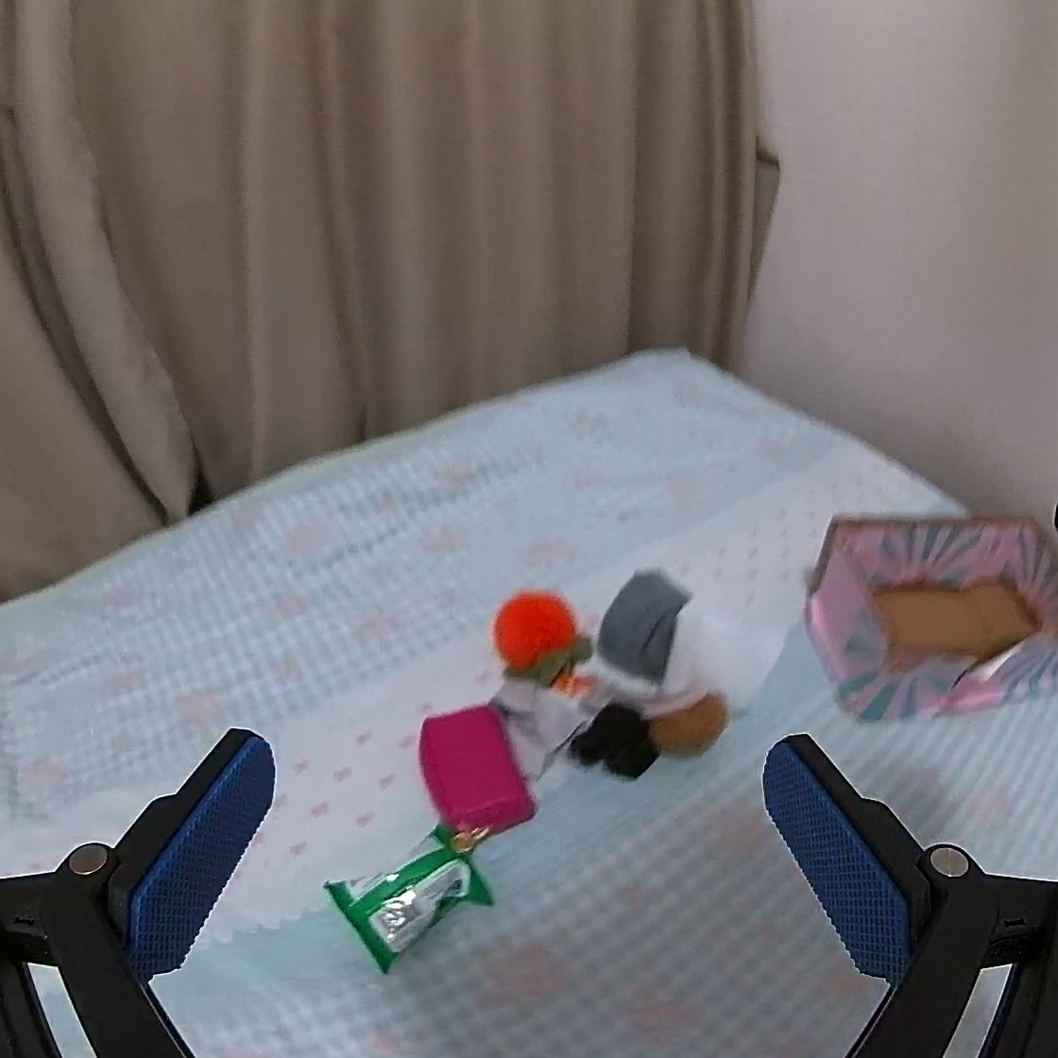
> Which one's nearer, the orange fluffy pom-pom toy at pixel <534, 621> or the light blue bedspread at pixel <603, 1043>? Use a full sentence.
In the comparison between the orange fluffy pom-pom toy at pixel <534, 621> and the light blue bedspread at pixel <603, 1043>, the closer to the camera is the light blue bedspread.
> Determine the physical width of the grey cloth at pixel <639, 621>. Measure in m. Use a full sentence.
The grey cloth at pixel <639, 621> is approximately 0.063 m in width.
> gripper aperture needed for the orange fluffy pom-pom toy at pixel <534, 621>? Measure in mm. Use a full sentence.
To fit around the orange fluffy pom-pom toy at pixel <534, 621>, the fingers should spread 75 mm.
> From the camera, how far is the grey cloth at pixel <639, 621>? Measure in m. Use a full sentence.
Measured from the camera, the grey cloth at pixel <639, 621> is 0.500 m away.
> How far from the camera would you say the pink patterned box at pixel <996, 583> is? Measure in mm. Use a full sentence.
Looking through the camera, the pink patterned box at pixel <996, 583> is about 527 mm away.
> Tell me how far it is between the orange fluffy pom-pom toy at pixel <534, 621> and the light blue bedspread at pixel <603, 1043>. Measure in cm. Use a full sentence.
In the real scene, the orange fluffy pom-pom toy at pixel <534, 621> and the light blue bedspread at pixel <603, 1043> are separated by 35.2 cm, point to point.
